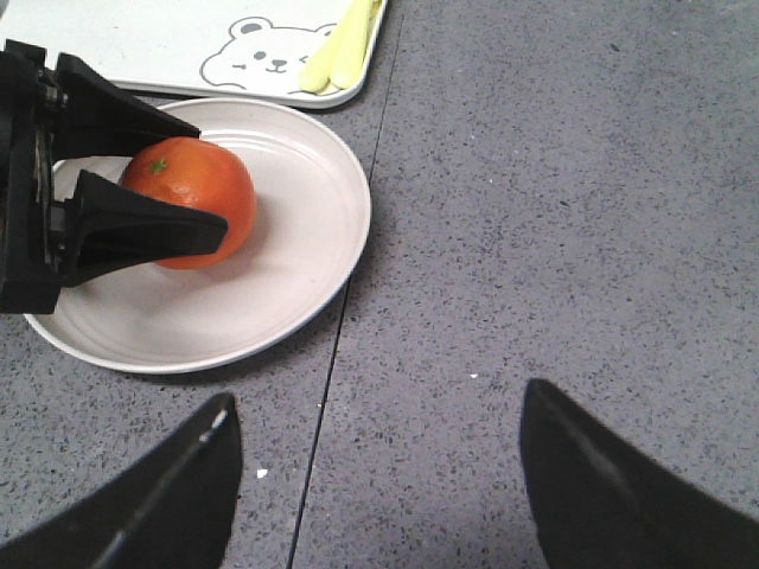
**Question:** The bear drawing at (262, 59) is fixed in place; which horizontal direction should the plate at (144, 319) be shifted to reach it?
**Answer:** right

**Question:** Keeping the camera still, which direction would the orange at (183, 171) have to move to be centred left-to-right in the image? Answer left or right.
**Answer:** right

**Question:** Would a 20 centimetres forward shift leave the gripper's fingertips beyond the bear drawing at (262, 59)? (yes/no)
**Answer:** no

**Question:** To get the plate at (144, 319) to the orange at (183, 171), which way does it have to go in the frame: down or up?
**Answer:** up

